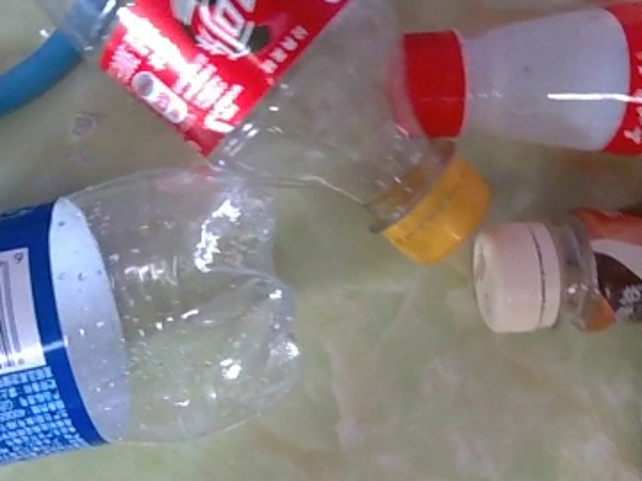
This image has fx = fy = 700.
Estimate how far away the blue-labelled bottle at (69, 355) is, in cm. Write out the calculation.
Real size ≈ 5.2 cm
Endpoints: (46, 205), (84, 446)
Size in the image = √((84 − 46)² + (446 − 205)²) = 244 px
Distance = focal length × real size ÷ size in the image = 700 × 5.2 ÷ 244 = 14.9 cm
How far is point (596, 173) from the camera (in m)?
0.237
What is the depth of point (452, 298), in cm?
22.1
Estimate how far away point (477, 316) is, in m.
0.223
